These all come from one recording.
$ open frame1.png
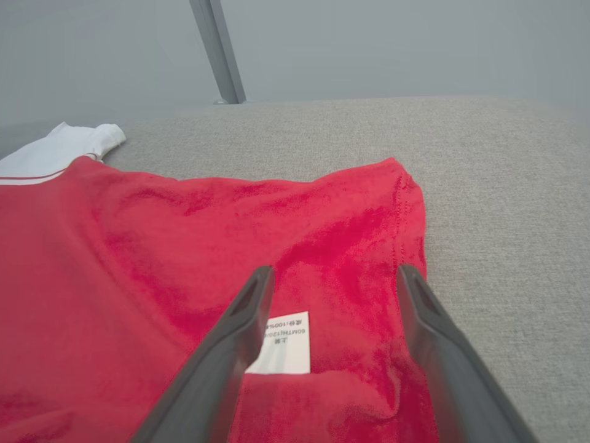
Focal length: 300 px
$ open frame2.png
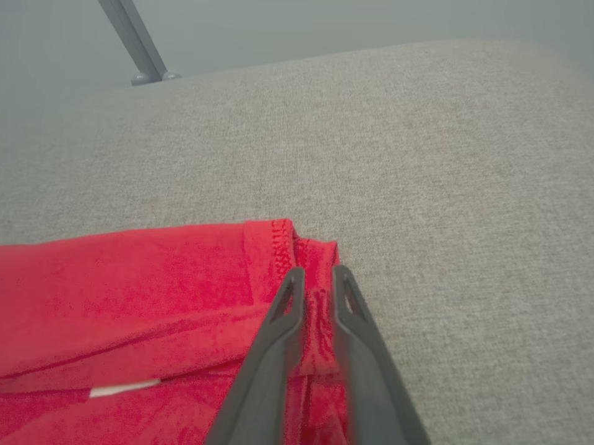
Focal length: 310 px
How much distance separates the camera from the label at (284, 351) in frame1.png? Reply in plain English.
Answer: The depth is 126 millimeters.
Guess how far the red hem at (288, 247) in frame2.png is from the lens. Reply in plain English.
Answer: The red hem at (288, 247) in frame2.png sits about 120 millimeters away.
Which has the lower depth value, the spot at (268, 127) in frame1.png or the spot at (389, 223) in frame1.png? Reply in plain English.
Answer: The spot at (389, 223) in frame1.png is the nearer one.
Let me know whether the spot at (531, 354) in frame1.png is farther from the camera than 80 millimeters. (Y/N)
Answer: Y
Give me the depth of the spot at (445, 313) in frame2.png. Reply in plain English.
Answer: Around 114 millimeters.
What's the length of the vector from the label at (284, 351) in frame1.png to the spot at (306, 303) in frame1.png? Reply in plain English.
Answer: Estimated: 27 millimeters.
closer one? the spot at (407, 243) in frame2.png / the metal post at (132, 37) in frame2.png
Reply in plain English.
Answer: The spot at (407, 243) in frame2.png.
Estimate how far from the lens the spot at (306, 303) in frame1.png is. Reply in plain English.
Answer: Estimated at 146 millimeters.
